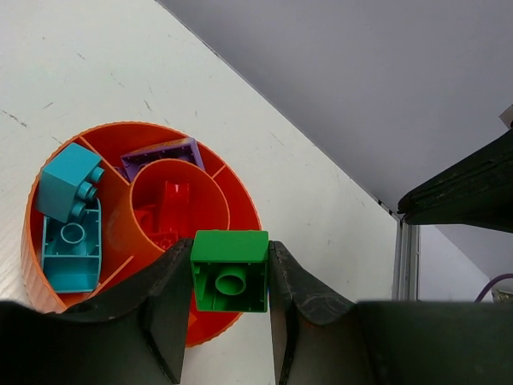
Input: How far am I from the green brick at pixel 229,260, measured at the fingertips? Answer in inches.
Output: From the end effector fingertips to the green brick at pixel 229,260 it is 0.8 inches.
